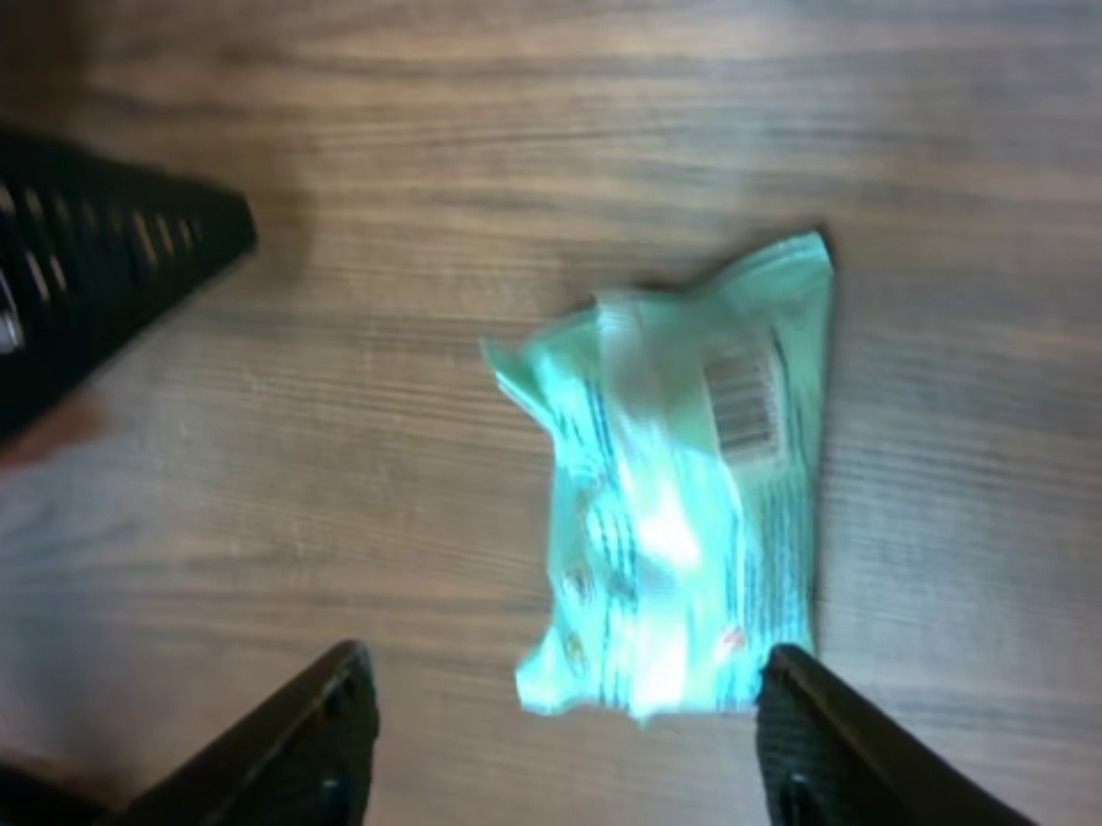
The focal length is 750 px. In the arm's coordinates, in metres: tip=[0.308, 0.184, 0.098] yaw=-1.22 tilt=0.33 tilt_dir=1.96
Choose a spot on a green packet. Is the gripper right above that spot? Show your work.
Green packet: pixel (669, 382)
Where the gripper would land: (680, 432)
Gap right in the picture ≈ -0.004 m
Gap up in the picture ≈ 0.010 m
Picture right, in the arm's axes = (cos(yaw), sin(yaw)) = (cos(-1.22), sin(-1.22)) = (0.344, -0.939)
Picture up, in the arm's axes = (-sin(yaw), cos(yaw)) = (0.939, 0.344)
Move = gap right × picture right + gap up × picture up = -0.004 × (0.344, -0.939) + 0.010 × (0.939, 0.344) = (0.008, 0.007) m
Goal = tip + move = (0.308, 0.184) + (0.008, 0.007) = (0.316, 0.191) m
Length of the move = √(0.008² + 0.007²) = 0.011 m
Lined up (within 0.02 m)? 0.011 < 0.02, so yes
